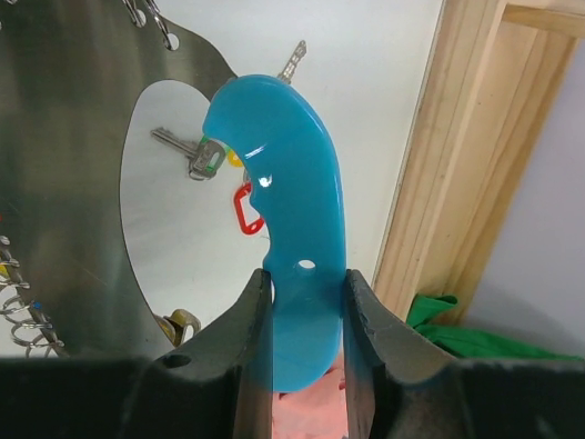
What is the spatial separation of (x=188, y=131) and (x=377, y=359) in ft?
0.748

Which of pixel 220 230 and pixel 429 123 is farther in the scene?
pixel 429 123

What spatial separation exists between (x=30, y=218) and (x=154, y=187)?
0.426 ft

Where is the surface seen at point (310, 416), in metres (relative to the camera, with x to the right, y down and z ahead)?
(0.019, 0.205, 0.446)

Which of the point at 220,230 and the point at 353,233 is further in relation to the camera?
the point at 353,233

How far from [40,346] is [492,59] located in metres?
0.493

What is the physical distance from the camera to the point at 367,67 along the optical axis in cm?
35.4

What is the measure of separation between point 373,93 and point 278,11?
12.8cm

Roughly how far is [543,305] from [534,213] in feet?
0.459

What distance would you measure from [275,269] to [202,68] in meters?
0.061

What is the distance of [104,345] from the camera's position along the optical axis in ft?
0.557

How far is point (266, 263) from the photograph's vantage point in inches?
5.31

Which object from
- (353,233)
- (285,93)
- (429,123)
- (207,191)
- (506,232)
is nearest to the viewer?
(285,93)

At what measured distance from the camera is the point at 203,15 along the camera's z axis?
245mm

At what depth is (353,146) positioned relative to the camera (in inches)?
15.32

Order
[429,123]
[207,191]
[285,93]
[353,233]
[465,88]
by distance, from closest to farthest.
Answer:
[285,93] < [207,191] < [465,88] < [429,123] < [353,233]

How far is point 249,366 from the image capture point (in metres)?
0.075

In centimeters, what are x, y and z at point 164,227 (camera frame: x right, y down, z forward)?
(-8.5, 0.5, 29.5)

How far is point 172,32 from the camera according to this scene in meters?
0.113

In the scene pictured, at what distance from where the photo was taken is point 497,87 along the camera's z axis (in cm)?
51.0

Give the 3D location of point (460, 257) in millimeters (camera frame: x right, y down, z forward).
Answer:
(269, 61, 680)

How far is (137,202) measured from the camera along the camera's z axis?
27.3 centimetres

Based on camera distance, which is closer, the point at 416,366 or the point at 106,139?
the point at 416,366
